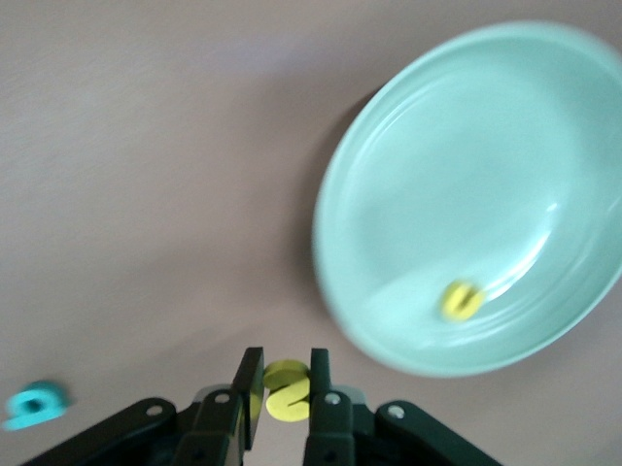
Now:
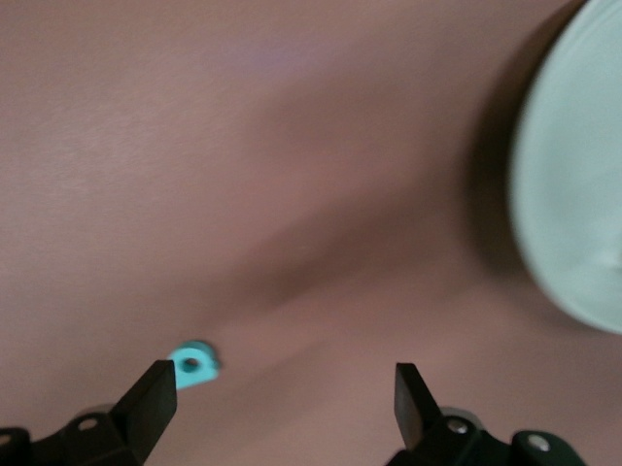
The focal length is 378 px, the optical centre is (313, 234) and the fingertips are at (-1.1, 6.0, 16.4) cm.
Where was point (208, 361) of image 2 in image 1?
[55, 400]
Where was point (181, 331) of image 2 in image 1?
[25, 372]
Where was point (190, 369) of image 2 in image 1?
[34, 409]
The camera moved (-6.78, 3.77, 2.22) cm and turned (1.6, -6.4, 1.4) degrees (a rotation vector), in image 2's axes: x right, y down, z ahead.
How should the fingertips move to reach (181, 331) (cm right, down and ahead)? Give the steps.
Match in image 1: (25, 372)
Lens distortion: small
With the camera's turn undone = (25, 372) rotated by (-1.6, 6.4, -1.4) degrees = (87, 380)
Disparity in x = 87 - 181 = -94 px
Pixels from centre = 87 - 313 = -226 px
Depth = (focal length × move right - pixels from centre × move ahead) / disparity = (378 × (-6.78) - (-226) × 2.22) / (-94) = (-2562.84 - (-501.72)) / (-94) = -2061.12 / (-94) = 21.9 cm
Right of the camera = (x - centre x) × depth / focal length = (181 - 313) × 21.9 / 378 = -7.6 cm
Down from the camera = (y - centre y) × depth / focal length = (331 - 234) × 21.9 / 378 = 5.6 cm
From the fingertips = (right, down, depth) - fingertips = (-7.6, 5.6, 21.9) - (-1.1, 6.0, 16.4) = (-6.5, -0.4, 5.5) cm
Between the fingers? no
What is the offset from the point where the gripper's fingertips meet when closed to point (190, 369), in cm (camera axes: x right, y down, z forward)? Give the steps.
Match in image 1: (34, 409)
Lens distortion: small
With the camera's turn undone = (34, 409) rotated by (-1.6, 6.4, -1.4) degrees = (96, 415)
Disparity in x = 96 - 190 = -94 px
Pixels from centre = 96 - 313 = -217 px
Depth = (focal length × move right - pixels from centre × move ahead) / disparity = (378 × (-6.78) - (-217) × 2.22) / (-94) = (-2562.84 - (-481.74)) / (-94) = -2081.1 / (-94) = 22.1 cm
Right of the camera ≈ -7.3 cm
Down from the camera ≈ 8.0 cm
From the fingertips = (right, down, depth) - fingertips = (-7.3, 8.0, 22.1) - (-1.1, 6.0, 16.4) = (-6.2, 2.0, 5.7) cm
Between the fingers? no
